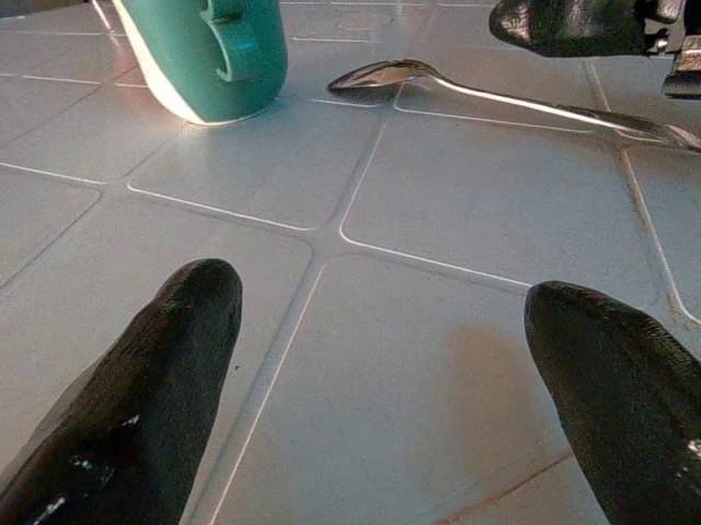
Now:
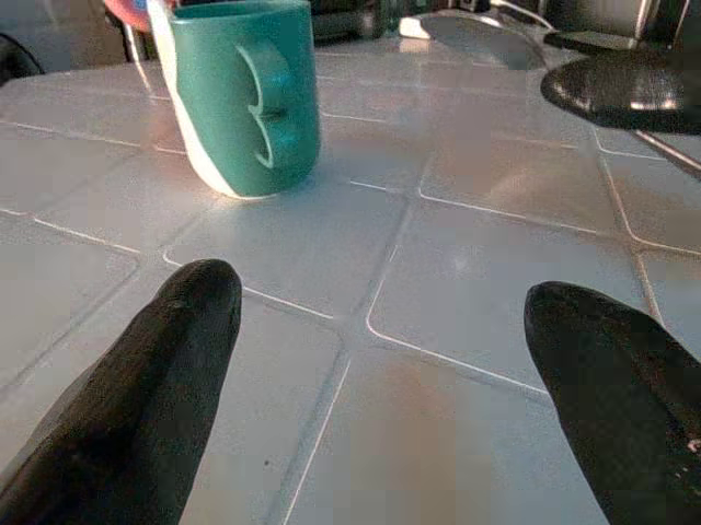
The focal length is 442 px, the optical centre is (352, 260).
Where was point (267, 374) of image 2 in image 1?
hidden
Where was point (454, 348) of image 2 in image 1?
[429, 249]
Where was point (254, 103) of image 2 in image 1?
[205, 7]
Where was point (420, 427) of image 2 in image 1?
[394, 324]
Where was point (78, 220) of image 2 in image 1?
[36, 158]
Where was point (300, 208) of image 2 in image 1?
[269, 129]
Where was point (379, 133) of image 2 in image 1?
[353, 53]
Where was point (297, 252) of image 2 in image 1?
[266, 171]
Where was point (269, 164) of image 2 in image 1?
[229, 77]
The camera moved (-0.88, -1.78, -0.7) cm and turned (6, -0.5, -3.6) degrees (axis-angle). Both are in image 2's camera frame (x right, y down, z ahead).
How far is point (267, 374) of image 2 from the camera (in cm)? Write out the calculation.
Same point in image 1: hidden, so can't triangulate
Depth: about 15.1 cm
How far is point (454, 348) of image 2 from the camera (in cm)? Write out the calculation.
Same point in image 1: (429, 249)
Lens distortion: small
With the camera's turn undone = (429, 249) rotated by (-6, 0.5, 3.6) degrees = (432, 300)
Disparity in y = 300 - 348 = -48 px
Pixels from centre = 300 - 260 = 40 px
Depth = (focal length * move down - pixels from centre * move ahead) / disparity = (442 * (-1.78) - 40 * (-0.7)) / (-48) = (-786.76 - (-28)) / (-48) = -758.76 / (-48) = 15.8 cm
